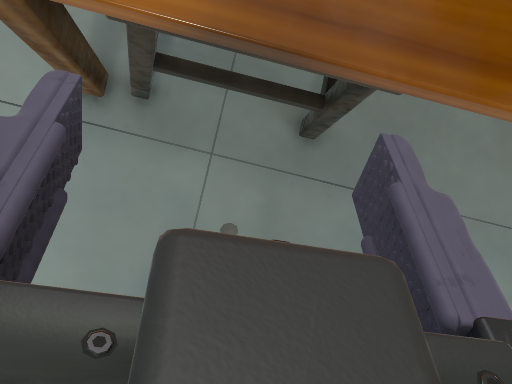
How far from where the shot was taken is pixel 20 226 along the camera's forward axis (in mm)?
104

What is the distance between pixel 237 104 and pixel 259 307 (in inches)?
39.91

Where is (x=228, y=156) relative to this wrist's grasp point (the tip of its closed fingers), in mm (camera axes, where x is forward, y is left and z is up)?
(883, 52, 61)

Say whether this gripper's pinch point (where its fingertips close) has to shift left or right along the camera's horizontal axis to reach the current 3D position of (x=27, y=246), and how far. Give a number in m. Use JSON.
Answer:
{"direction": "left", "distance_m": 0.046}

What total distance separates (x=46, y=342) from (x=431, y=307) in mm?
80

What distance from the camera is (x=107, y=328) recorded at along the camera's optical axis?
68mm

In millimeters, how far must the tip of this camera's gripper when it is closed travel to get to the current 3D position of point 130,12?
170

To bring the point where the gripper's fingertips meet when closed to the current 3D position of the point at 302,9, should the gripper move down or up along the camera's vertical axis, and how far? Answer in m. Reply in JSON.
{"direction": "up", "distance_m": 0.096}

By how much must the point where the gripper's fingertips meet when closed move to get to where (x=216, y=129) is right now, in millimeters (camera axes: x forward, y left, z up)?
(878, 78, 120)

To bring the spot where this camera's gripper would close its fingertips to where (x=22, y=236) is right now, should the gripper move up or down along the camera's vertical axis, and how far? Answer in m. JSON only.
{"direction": "down", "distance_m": 0.027}

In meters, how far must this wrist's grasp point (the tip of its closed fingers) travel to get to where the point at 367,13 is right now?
0.190

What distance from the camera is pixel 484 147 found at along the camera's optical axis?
113.6 cm

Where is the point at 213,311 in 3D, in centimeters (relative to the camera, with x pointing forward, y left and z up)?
(4.8, 0.4, -1.2)

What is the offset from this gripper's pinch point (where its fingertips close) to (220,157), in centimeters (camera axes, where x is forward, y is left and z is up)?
(88.0, 6.9, 5.9)

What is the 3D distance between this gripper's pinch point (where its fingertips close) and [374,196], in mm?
50

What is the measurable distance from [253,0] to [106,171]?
78.1 cm

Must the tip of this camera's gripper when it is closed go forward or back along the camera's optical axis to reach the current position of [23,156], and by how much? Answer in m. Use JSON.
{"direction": "back", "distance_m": 0.050}

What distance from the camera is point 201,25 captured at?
285 mm

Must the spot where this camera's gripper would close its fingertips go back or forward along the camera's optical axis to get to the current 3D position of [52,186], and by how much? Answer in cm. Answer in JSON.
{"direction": "back", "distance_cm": 3.2}

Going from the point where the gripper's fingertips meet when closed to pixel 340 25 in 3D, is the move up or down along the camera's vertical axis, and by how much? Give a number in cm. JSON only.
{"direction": "up", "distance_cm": 8.8}
